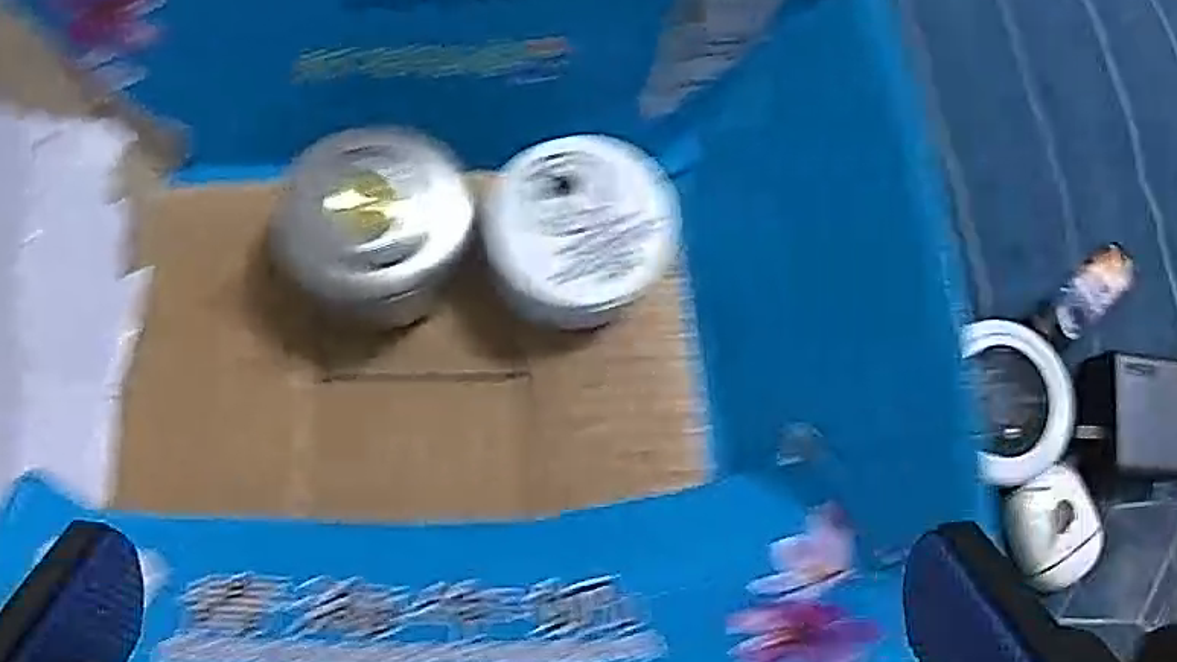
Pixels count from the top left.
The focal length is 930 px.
If the arm's fingers were set just wide enough for the white round gadget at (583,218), would they be too wide for the box at (456,527)?
no
Which one could be packed into the other's tight-fitting case, the box at (456,527) or the white round gadget?
the white round gadget
